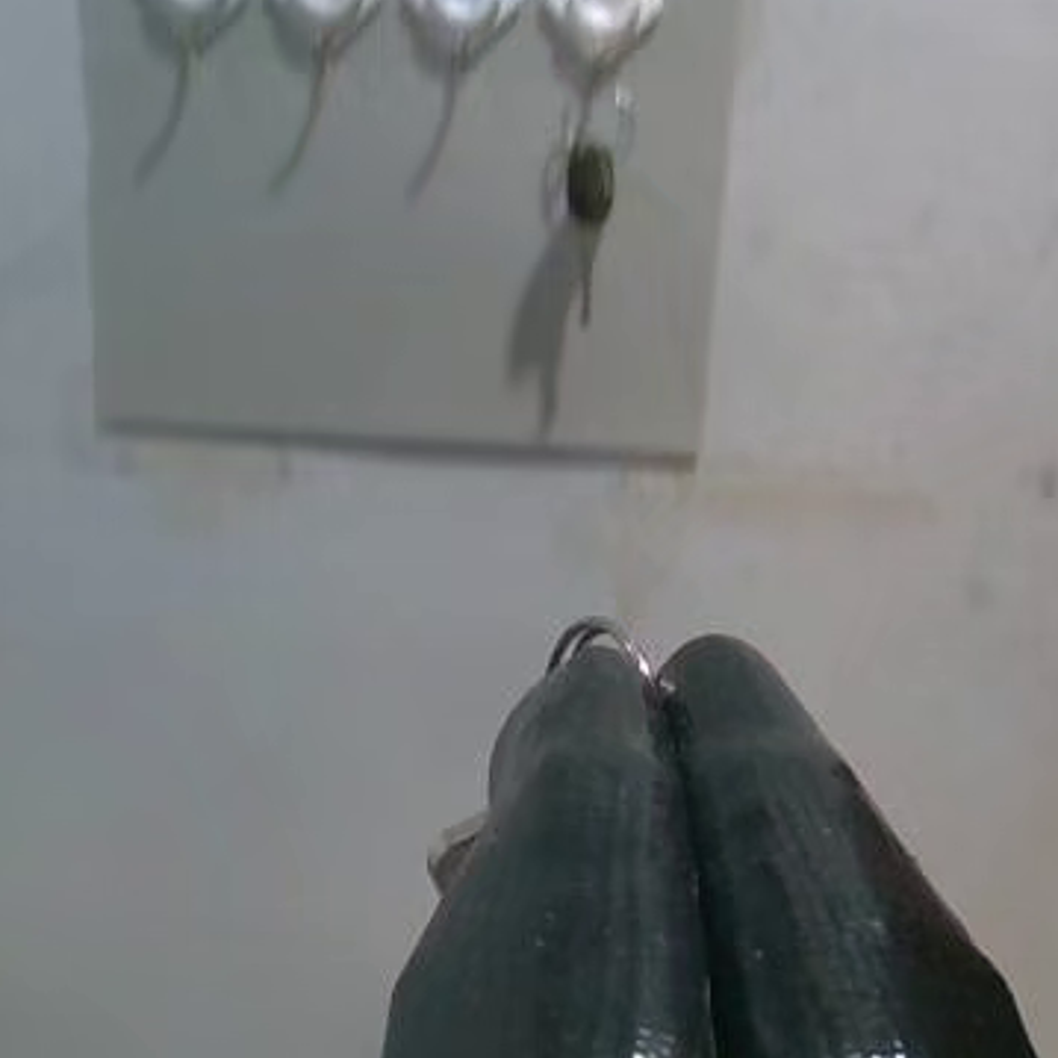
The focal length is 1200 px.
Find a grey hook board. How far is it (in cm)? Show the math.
Pixel: (405, 313)
Endpoints: (89, 200), (720, 200)
Apparent span = 720 − 89 = 631 px
Physical span ≈ 28.7 cm
Distance = focal length × physical span ÷ apparent span = 1200 × 28.7 ÷ 631 = 54.6 cm
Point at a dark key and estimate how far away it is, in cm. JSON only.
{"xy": [590, 190], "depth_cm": 53.2}
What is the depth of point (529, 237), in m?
0.547
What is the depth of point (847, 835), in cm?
6.8
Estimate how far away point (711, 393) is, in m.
0.570
